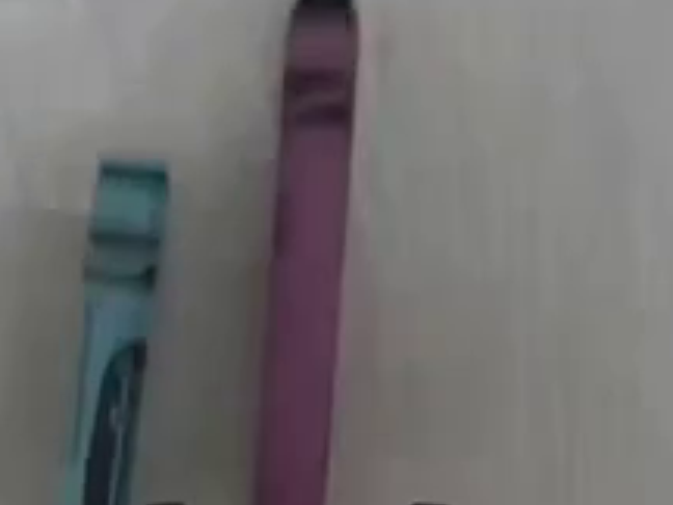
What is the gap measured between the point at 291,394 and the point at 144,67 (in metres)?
0.041

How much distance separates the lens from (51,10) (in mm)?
116

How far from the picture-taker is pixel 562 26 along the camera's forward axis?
12.6cm

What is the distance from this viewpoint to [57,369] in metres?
0.115

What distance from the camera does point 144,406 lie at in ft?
0.381

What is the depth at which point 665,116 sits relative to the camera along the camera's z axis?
0.419 feet

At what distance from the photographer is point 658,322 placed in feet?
0.420

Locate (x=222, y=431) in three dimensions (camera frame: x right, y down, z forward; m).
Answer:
(-0.014, 0.021, 0.118)

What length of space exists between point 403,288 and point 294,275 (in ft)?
0.048

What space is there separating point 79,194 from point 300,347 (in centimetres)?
3.1

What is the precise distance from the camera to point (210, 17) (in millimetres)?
119

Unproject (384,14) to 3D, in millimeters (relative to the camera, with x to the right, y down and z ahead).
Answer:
(5, -27, 122)

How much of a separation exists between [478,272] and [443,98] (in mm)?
21

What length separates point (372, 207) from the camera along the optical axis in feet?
0.400

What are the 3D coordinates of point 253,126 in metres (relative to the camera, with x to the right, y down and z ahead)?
(-0.010, -0.014, 0.120)

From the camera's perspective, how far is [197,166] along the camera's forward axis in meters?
0.119

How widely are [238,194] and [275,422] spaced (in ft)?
0.088
